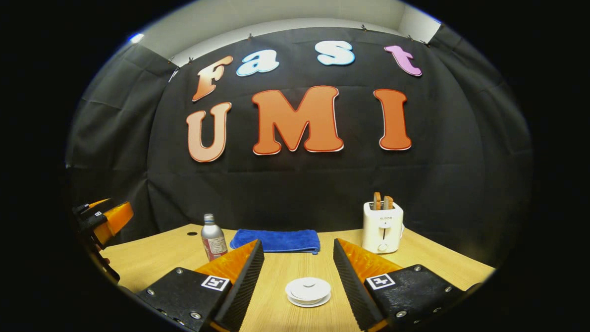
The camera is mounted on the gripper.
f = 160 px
Need the farther of the lidded teacup at pixel (x=308, y=291) and the point at (x=340, y=225) from the camera.
Answer:
point at (x=340, y=225)
Need the farther of the point at (x=312, y=126) and the point at (x=186, y=180) from the camera.
Answer:
point at (x=186, y=180)
Need the farther of the point at (x=380, y=170) and the point at (x=172, y=101) from the camera.
Answer:
point at (x=172, y=101)
Compute the depth of the point at (x=297, y=216) in camera coordinates. Use centimetres. Just the number.
Answer:
63.3
How far from the point at (x=340, y=225) is the lidded teacup at pixel (x=308, y=291), in centimetres? Just the number.
Answer:
46.2
